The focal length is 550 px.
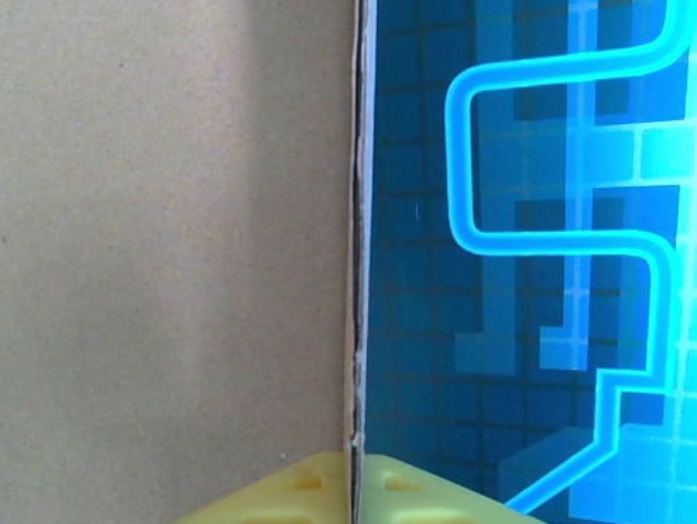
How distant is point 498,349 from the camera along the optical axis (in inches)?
16.60

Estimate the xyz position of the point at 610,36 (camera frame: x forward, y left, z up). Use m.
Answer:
(0.349, -0.165, 0.142)

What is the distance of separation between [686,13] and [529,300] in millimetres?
204

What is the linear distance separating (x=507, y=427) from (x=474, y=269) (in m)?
0.132

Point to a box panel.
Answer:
[120,187]

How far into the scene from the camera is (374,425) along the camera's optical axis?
47.2cm

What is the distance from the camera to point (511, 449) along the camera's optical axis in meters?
0.438

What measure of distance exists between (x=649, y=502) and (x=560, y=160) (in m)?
0.269

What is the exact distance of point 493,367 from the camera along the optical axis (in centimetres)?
42.7

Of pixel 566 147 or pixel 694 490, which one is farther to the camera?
pixel 694 490

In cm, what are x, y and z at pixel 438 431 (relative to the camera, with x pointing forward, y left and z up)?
(45.4, -7.4, -14.0)

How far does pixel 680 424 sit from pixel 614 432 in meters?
0.045

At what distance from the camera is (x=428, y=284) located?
16.79 inches

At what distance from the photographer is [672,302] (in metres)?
0.376

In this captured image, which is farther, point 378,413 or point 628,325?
point 378,413

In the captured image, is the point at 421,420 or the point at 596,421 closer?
the point at 596,421

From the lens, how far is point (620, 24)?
346 mm

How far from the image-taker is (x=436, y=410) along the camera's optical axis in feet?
1.477
